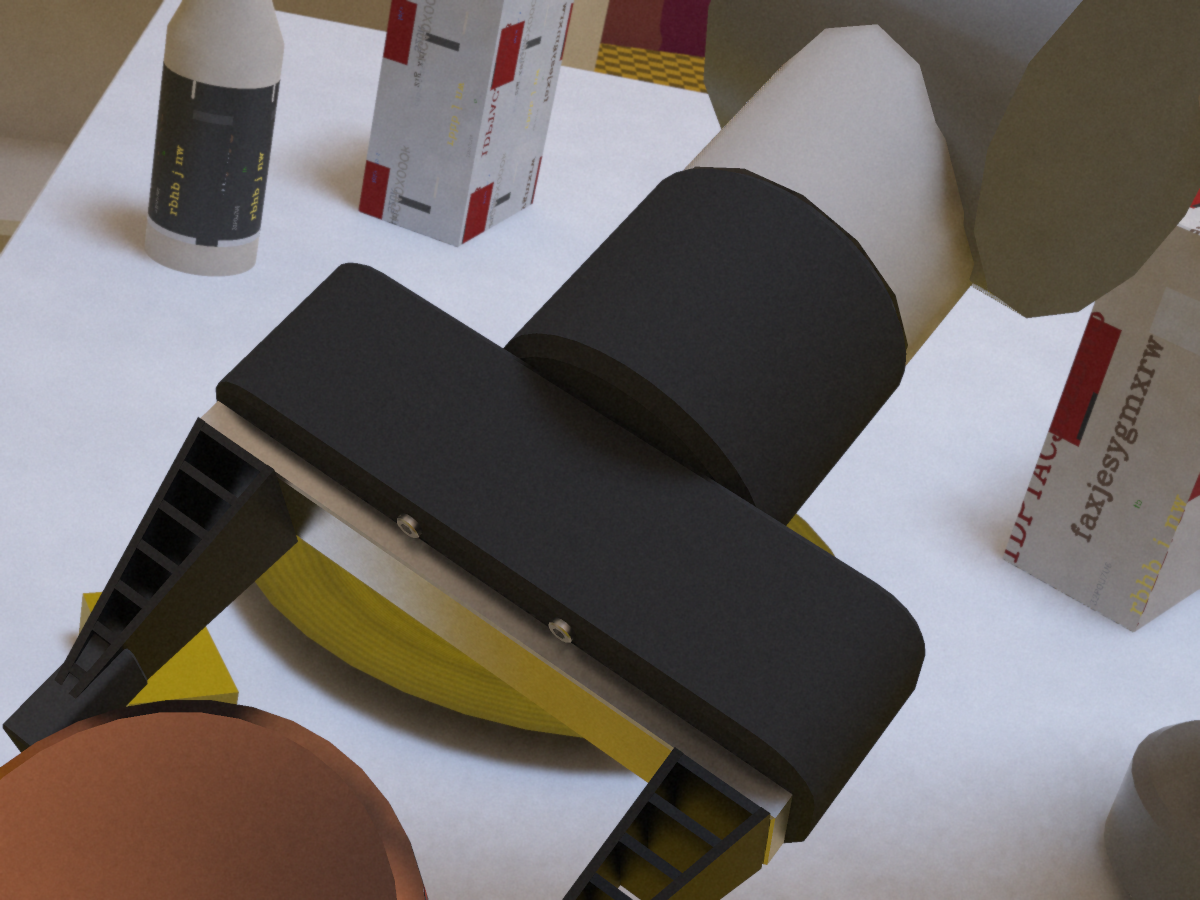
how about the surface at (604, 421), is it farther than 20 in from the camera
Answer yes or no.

No

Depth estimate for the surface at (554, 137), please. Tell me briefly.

That's 44.9 in.

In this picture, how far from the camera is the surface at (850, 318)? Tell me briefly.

About 13.3 in.

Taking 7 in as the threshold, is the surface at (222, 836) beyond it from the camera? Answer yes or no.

Yes

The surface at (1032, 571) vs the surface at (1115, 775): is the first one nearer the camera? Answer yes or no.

No

